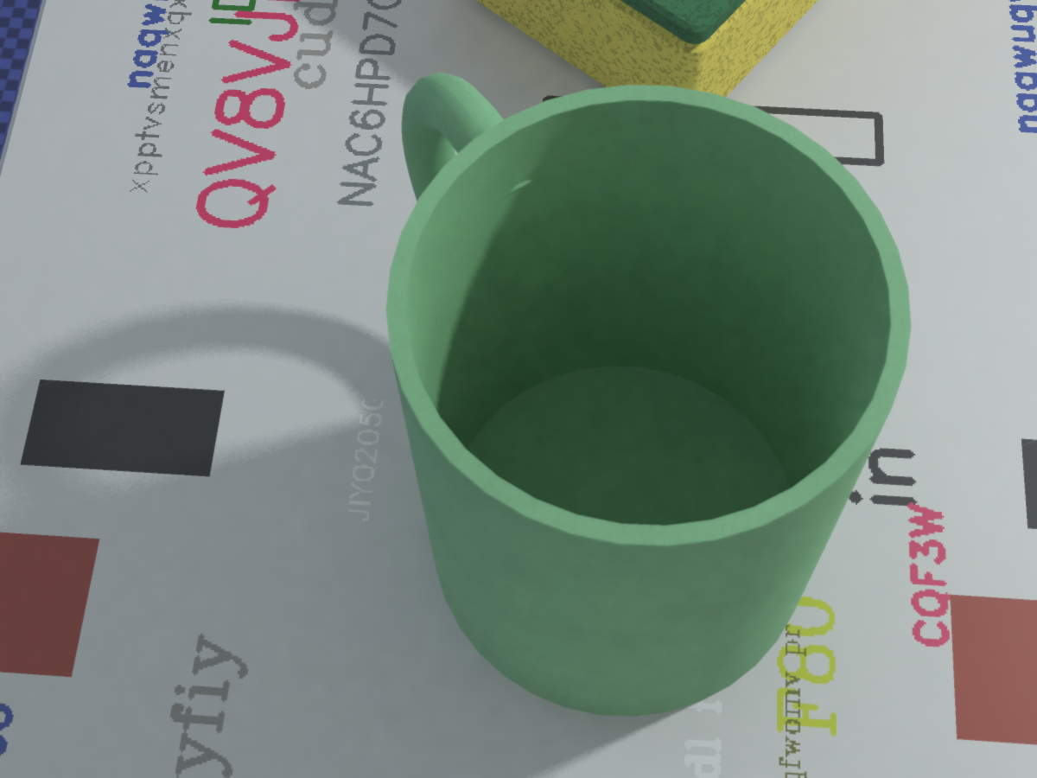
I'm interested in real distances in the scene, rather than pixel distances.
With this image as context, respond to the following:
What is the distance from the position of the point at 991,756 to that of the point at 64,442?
20.4cm

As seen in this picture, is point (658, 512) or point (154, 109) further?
point (154, 109)

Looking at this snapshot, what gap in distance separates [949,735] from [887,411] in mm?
108

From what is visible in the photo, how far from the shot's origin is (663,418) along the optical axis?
0.329 meters

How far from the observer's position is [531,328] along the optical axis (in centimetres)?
30.8

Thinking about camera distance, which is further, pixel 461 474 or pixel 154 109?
pixel 154 109

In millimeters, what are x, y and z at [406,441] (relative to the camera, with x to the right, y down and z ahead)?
(-24, 11, 332)

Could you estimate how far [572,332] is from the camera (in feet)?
1.040

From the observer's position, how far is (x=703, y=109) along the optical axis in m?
0.247

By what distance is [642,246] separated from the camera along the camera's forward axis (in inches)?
11.35

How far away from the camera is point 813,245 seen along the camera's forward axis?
25.8cm

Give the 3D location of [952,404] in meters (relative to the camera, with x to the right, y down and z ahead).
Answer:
(0.095, 0.003, 0.333)

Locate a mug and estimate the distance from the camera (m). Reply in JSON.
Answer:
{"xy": [634, 378], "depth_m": 0.333}

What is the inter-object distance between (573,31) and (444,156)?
0.260ft

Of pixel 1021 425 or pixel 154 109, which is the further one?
pixel 154 109

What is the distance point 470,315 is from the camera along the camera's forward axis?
0.283 meters

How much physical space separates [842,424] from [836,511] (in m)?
0.029

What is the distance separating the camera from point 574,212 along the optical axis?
27.5cm
